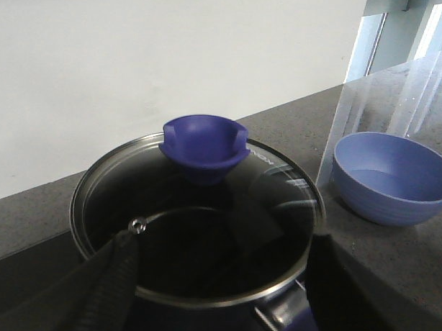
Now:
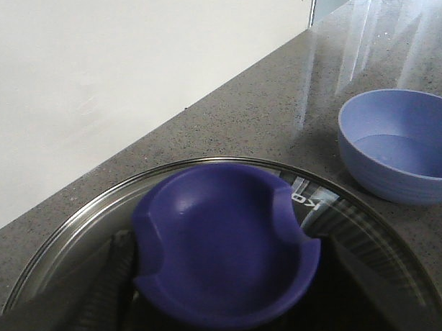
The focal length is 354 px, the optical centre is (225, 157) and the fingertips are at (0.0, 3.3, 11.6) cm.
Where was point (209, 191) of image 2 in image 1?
[206, 125]
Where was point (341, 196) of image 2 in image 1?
[295, 169]
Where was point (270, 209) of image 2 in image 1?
[234, 140]
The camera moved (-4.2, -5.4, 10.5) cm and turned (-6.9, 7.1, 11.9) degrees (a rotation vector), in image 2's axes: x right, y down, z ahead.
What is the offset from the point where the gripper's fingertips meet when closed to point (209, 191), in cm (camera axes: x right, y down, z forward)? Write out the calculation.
In image 1: (206, 125)
Lens distortion: small
Without the rotation = (206, 125) rotated by (6.9, -7.1, -11.9) degrees = (150, 90)
Parallax in y = 90 − 191 = -101 px
Pixels from centre = 90 − 157 = -67 px
Depth = (focal length × move down − pixels from centre × move ahead) ÷ parallax = (354 × (-5.4) − (-67) × 10.5) ÷ (-101) = (-1911.6 − (-703.5)) ÷ (-101) = -1208.1 ÷ (-101) = 12.0 cm
Right of the camera = (x − centre x) × depth ÷ focal length = (209 − 225) × 12.0 ÷ 354 = -0.5 cm
Down from the camera = (y − centre y) × depth ÷ focal length = (191 − 157) × 12.0 ÷ 354 = 1.2 cm
From the fingertips = (right, down, depth) − fingertips = (-0.5, 1.2, 12.0) − (0.0, 3.3, 11.6) = (-0.5, -2.1, 0.4) cm
Between the fingers? no
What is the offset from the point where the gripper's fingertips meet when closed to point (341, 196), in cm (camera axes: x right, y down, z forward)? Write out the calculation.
In image 1: (295, 169)
Lens distortion: small
Without the rotation = (295, 169) rotated by (6.9, -7.1, -11.9) degrees = (247, 117)
Parallax in x = 247 − 341 = -94 px
Pixels from centre = 247 − 225 = 22 px
Depth = (focal length × move right − pixels from centre × move ahead) ÷ parallax = (354 × (-4.2) − 22 × 10.5) ÷ (-94) = (-1486.8 − 231) ÷ (-94) = -1717.8 ÷ (-94) = 18.3 cm
Right of the camera = (x − centre x) × depth ÷ focal length = (341 − 225) × 18.3 ÷ 354 = 6.0 cm
Down from the camera = (y − centre y) × depth ÷ focal length = (196 − 157) × 18.3 ÷ 354 = 2.0 cm
From the fingertips = (right, down, depth) − fingertips = (6.0, 2.0, 18.3) − (0.0, 3.3, 11.6) = (6.0, -1.3, 6.7) cm
Between the fingers? no
